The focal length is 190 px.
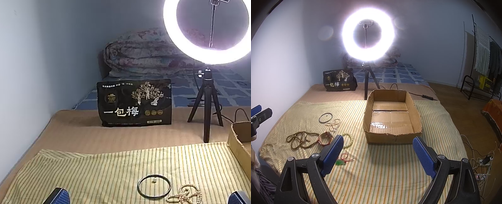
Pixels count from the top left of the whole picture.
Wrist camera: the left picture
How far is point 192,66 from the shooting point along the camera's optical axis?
1.273 m

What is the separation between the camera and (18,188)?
0.383 m

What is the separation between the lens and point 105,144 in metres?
0.542

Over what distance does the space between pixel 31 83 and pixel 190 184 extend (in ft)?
1.891

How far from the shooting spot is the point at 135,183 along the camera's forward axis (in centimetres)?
38.8

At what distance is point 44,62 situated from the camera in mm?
690

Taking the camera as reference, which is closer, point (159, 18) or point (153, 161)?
point (153, 161)

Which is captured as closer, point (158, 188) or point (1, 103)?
point (158, 188)

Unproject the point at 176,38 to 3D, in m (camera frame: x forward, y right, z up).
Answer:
(0.485, 0.129, 0.173)

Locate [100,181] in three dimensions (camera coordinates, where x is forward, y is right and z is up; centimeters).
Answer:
(39.8, -5.7, -17.3)

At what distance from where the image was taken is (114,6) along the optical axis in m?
1.544

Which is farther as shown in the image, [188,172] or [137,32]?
[137,32]

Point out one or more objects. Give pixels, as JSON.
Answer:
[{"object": "dark bangle", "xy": [155, 186]}, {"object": "pearl strand", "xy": [187, 195]}]

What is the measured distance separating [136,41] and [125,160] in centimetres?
95.3

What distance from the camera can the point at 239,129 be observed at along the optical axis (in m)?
0.453

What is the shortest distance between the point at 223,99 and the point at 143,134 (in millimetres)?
479

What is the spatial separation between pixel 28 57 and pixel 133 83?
14.52 inches

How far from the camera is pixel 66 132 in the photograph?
0.631 meters
